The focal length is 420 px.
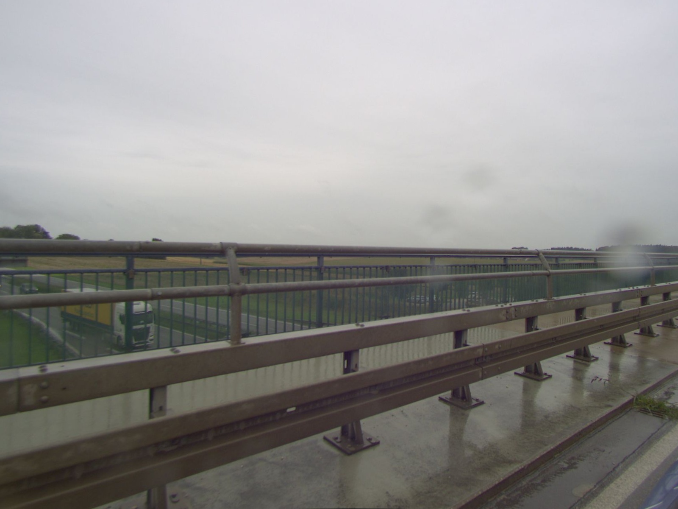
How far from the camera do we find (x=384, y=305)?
672 centimetres

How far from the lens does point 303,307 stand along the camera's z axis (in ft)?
19.3

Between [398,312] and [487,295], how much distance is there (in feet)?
8.41

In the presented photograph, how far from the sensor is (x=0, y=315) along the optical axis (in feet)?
12.7

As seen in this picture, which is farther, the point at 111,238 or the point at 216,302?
the point at 216,302

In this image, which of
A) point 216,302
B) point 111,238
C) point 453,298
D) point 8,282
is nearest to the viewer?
point 111,238

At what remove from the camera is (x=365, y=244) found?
10.9 feet

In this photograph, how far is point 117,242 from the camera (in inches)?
88.1

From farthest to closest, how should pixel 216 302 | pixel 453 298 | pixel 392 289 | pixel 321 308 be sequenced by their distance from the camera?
pixel 453 298 → pixel 392 289 → pixel 321 308 → pixel 216 302

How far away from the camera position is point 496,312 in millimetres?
8680

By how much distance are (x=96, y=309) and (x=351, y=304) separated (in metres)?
3.28

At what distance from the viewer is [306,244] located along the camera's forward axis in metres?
2.97

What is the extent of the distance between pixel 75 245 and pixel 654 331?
8.36 meters

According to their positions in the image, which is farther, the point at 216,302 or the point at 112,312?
the point at 216,302

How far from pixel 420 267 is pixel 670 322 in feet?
17.0

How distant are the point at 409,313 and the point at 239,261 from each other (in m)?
4.96

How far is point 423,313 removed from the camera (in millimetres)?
7374

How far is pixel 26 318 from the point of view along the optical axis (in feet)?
13.2

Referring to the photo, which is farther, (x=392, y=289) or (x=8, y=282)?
(x=392, y=289)

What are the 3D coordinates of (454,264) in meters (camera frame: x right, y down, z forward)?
(2.19, 0.18, 7.88)

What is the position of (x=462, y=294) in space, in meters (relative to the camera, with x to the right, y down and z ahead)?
(2.39, 0.73, 8.02)

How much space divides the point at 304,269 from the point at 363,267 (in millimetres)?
1078

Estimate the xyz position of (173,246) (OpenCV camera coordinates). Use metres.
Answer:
(-0.93, -0.04, 2.41)
